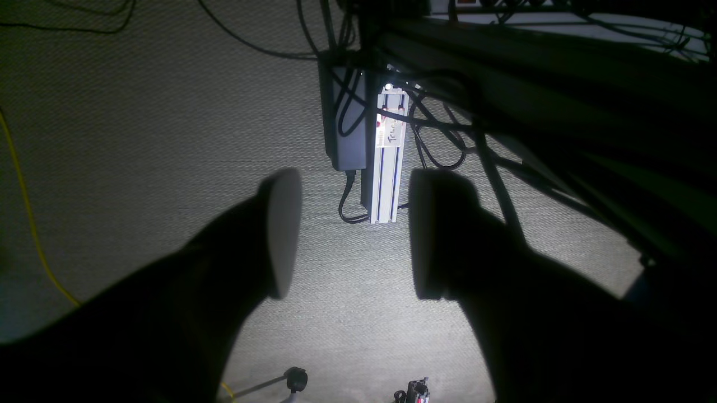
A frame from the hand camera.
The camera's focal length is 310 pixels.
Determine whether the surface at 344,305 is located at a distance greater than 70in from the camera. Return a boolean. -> false
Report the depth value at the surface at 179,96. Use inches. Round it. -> It's 24in away.
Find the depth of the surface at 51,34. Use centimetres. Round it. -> Estimated at 54cm.
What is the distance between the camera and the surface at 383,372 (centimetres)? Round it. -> 126cm or so.
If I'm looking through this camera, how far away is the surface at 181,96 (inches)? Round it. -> Approximately 24in.
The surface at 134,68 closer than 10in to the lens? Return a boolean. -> false
